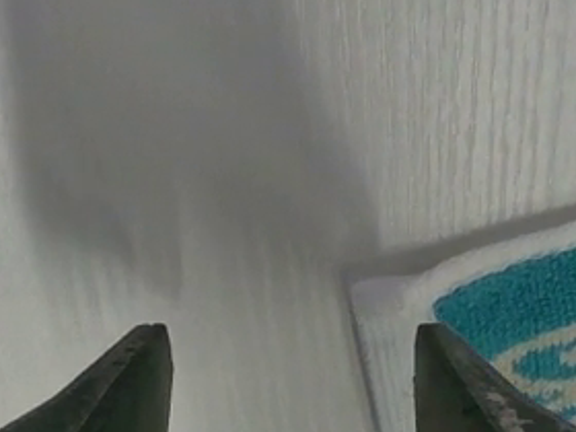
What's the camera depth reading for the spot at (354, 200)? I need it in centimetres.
15.3
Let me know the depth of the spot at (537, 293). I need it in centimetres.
16.5
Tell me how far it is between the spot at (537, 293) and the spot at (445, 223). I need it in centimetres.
2.4
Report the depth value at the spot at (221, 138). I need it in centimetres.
14.4
